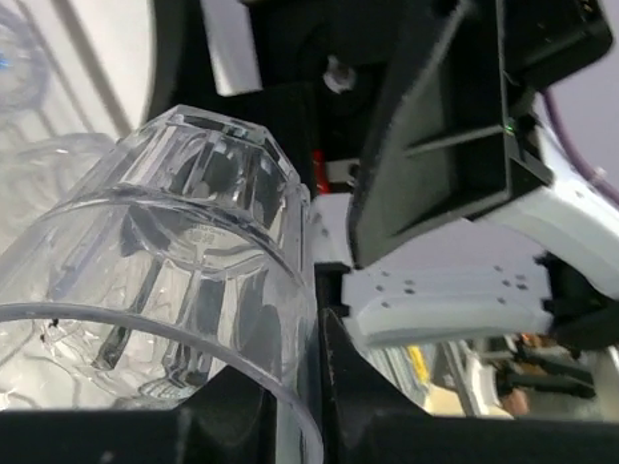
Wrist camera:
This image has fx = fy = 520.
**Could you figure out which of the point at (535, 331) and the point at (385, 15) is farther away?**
The point at (535, 331).

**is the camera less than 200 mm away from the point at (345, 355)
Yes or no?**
Yes.

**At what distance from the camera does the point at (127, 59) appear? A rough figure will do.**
Approx. 550 mm.

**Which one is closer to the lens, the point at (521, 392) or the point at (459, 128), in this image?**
The point at (459, 128).

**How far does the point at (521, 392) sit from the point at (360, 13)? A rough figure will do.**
Approx. 1571 mm.

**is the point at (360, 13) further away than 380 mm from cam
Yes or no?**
No.

